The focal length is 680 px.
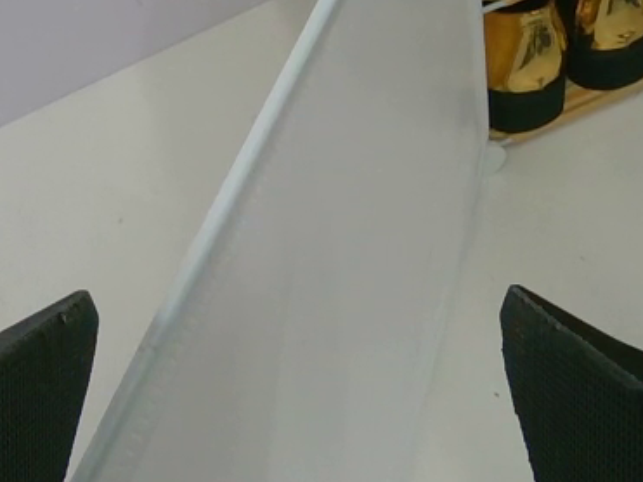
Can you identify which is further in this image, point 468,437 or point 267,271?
point 468,437

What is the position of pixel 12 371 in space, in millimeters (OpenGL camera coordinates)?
(-49, -21, -107)

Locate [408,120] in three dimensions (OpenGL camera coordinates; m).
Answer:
(0.038, 0.053, -0.298)

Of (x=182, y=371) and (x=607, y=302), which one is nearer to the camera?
(x=182, y=371)

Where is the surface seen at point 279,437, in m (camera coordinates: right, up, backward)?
(-0.013, -0.061, -0.213)

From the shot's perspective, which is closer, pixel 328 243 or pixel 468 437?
pixel 328 243

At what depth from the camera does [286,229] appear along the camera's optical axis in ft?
0.626

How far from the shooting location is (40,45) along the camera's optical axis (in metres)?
0.664

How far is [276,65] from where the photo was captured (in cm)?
68.4

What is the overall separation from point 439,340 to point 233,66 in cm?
37.4

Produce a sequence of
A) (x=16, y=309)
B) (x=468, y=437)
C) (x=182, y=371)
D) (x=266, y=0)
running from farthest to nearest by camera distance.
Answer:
(x=266, y=0) → (x=16, y=309) → (x=468, y=437) → (x=182, y=371)

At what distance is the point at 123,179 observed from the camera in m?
0.643

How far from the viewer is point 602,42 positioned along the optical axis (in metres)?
0.536

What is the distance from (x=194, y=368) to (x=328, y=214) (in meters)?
0.083

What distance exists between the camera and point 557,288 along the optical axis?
0.492m

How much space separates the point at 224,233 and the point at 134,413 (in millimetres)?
44

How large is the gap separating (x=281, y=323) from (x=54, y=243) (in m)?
0.481

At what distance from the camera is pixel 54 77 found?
2.283 ft

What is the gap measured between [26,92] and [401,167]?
1.765ft

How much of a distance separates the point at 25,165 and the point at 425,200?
1.591 feet

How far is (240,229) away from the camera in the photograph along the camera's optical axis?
16.2 centimetres

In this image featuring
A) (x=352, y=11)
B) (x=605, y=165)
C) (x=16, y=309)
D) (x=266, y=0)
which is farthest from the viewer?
(x=266, y=0)

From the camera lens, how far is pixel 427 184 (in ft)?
1.166
